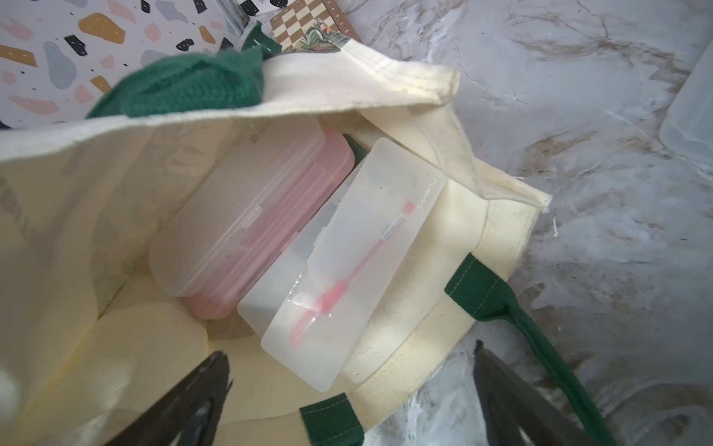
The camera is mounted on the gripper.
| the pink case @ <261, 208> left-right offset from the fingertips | Left by 3 inches. |
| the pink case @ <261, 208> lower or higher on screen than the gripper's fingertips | Higher. |
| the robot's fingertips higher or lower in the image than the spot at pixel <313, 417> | Higher. |
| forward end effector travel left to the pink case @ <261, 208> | 6 inches. |
